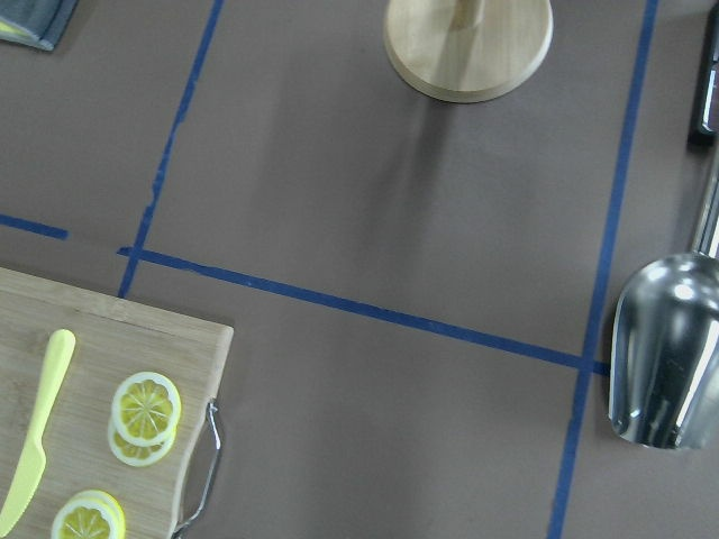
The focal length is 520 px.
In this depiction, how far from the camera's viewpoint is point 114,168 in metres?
0.496

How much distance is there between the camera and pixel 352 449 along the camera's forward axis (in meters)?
0.424

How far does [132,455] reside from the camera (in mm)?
424

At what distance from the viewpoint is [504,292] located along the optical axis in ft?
1.423

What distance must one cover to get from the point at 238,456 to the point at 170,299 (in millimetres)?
150

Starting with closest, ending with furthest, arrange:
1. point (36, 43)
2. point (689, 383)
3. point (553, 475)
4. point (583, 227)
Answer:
point (689, 383), point (553, 475), point (583, 227), point (36, 43)

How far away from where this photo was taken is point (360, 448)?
423 mm

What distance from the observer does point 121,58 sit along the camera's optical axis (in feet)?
1.700

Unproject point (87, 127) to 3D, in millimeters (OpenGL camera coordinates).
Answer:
(-268, 138, -508)

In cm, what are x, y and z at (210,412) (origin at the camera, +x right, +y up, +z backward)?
(-12.5, -12.1, -43.2)

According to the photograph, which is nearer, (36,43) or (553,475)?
(553,475)

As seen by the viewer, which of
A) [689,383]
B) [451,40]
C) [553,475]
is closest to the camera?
[689,383]

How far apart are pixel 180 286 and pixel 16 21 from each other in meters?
0.329

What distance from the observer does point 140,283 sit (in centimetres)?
47.1

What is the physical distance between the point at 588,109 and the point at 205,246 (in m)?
0.361

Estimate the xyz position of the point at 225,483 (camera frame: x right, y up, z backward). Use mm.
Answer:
(-112, -179, -430)

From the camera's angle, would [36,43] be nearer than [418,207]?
No

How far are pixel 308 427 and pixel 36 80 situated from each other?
0.441m

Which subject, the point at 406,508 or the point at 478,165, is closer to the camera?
the point at 406,508

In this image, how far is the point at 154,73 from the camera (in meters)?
0.511

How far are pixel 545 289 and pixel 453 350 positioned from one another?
9.2 centimetres

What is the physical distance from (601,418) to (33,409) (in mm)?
471

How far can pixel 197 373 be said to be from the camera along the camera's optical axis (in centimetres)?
43.5
